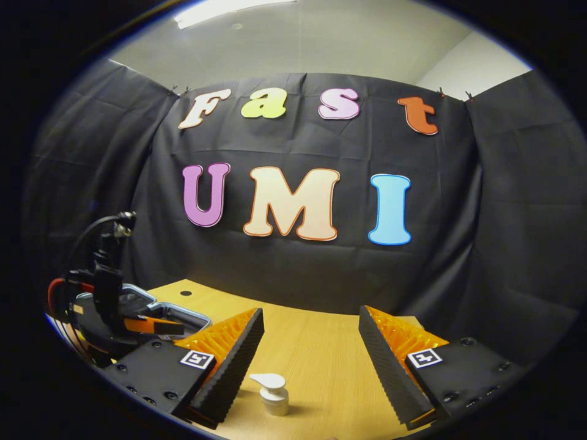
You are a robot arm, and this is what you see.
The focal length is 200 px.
the spot at pixel 365,264 camera depth:
67.7 cm
depth to the spot at pixel 193,114:
91.3 cm
lens-to-spot at pixel 403,165 distance:
67.7 cm
